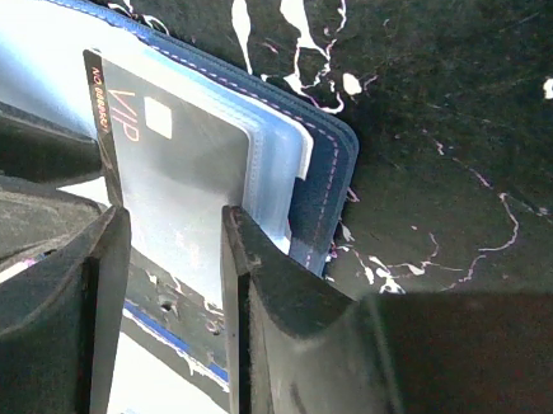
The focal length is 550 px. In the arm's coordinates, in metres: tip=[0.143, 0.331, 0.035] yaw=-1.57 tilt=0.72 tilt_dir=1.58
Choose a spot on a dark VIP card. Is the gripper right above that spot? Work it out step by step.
Dark VIP card: at (174, 151)
Going straight down, the gripper lands at: (201, 188)
Offset right in the image ≈ -0.010 m
Offset up in the image ≈ 0.008 m
Image right, in the arm's axes = (cos(yaw), sin(yaw)) = (cos(-1.57), sin(-1.57)) = (0.001, -1.000)
Image up, in the arm's axes = (-sin(yaw), cos(yaw)) = (1.000, 0.001)
Move = offset right * image right + offset up * image up = -0.010 * (0.001, -1.000) + 0.008 * (1.000, 0.001) = (0.008, 0.010) m
New position = tip + move = (0.143, 0.331) + (0.008, 0.010) = (0.151, 0.341) m
Length of the move = sqrt(0.008^2 + 0.010^2) = 0.013 m
Lined up (within 0.02 m)? 0.013 < 0.02, so yes
